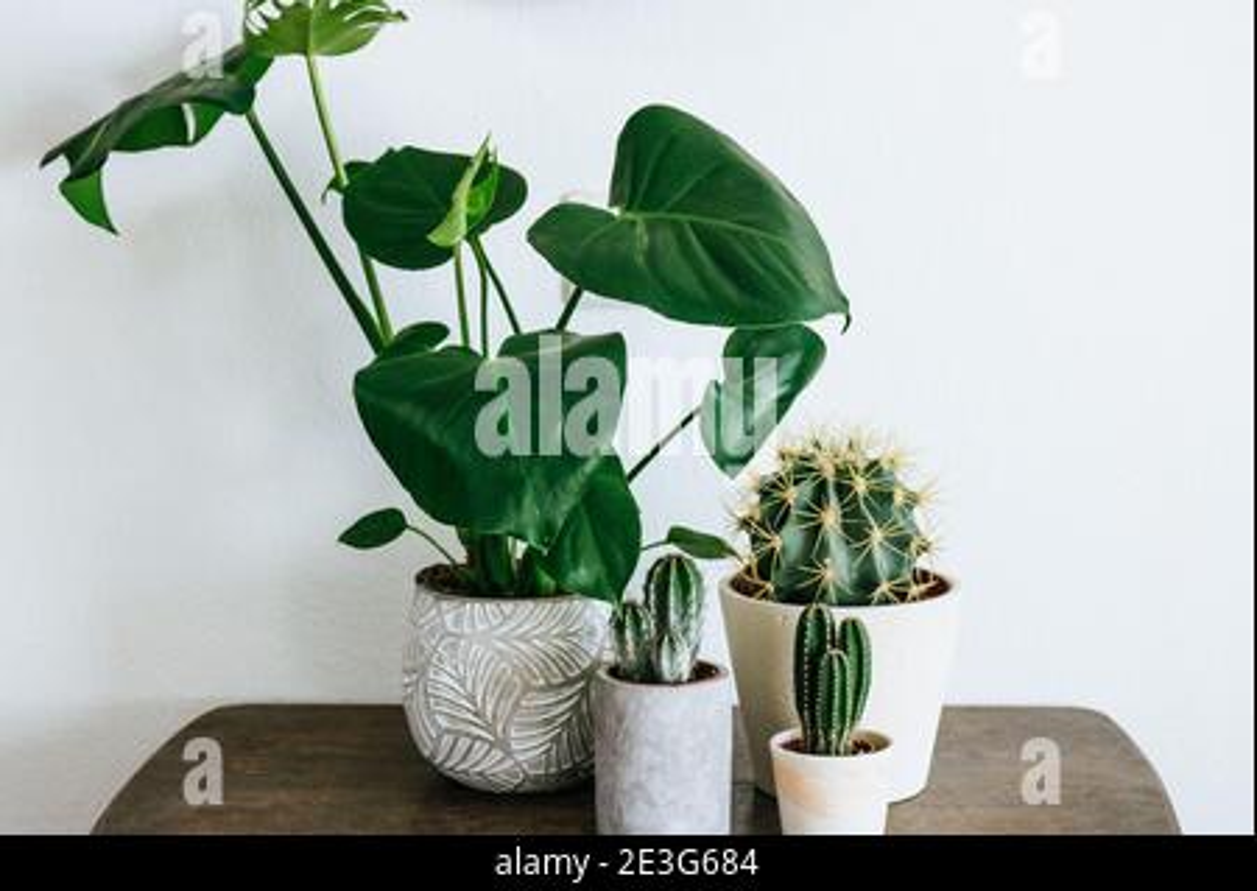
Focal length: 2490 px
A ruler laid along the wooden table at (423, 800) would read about 0.7 metres.
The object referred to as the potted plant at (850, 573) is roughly 0.2 metres long.
